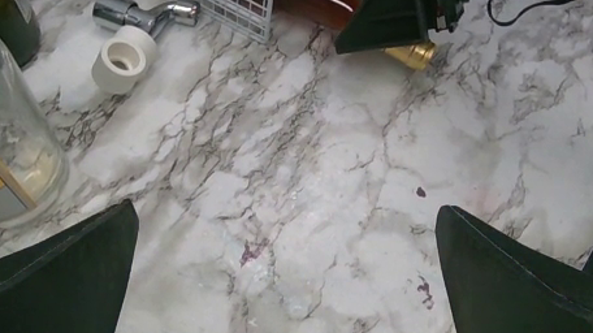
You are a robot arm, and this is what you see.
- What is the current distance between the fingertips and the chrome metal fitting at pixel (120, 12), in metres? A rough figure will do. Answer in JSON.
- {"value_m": 0.36}
